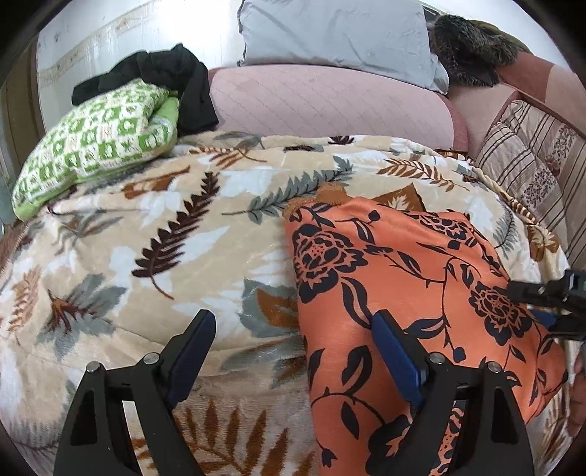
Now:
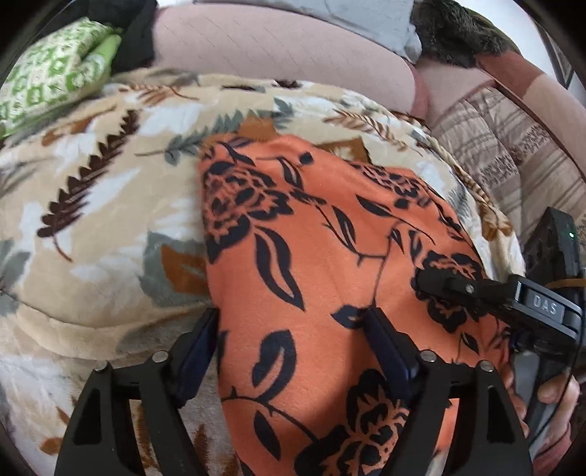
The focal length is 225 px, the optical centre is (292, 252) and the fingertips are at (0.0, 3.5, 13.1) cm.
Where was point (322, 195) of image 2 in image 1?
[389, 245]
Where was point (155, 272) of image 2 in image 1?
[253, 311]
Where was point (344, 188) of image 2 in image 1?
[406, 237]
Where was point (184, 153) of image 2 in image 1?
[265, 213]
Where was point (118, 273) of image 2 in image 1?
[219, 310]
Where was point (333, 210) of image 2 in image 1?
[398, 254]
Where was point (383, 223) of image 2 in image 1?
[440, 259]
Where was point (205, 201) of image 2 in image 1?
[296, 256]
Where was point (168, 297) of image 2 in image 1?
[265, 329]
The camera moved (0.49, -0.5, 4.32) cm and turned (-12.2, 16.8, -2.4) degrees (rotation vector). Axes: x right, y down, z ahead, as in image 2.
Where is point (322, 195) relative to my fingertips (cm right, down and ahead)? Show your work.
In image 1: (389, 245)
Lens distortion: small
Corrected for the turn = (389, 245) rotated by (12.2, -16.8, 2.4) degrees = (320, 201)
Shift in y = 201 − 195 = 6 px, too small to triangulate
Estimated depth ≈ 14.3 cm
Right of the camera = (x − centre x) × depth / focal length = (322 − 292) × 14.3 / 225 = 1.9 cm
Down from the camera = (y − centre y) × depth / focal length = (195 − 252) × 14.3 / 225 = -3.6 cm
From the fingertips = (right, down, depth) − fingertips = (1.9, -3.6, 14.3) − (0.0, 3.5, 13.1) = (1.9, -7.1, 1.2) cm
Between the fingers? no
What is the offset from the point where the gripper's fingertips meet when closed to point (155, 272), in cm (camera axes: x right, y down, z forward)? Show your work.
In image 1: (253, 311)
Lens distortion: too large to triangulate
Estimated depth ≈ 13.4 cm
Right of the camera ≈ -9.4 cm
Down from the camera ≈ 1.4 cm
From the fingertips = (right, down, depth) − fingertips = (-9.4, 1.4, 13.4) − (0.0, 3.5, 13.1) = (-9.4, -2.1, 0.3) cm
Between the fingers? no
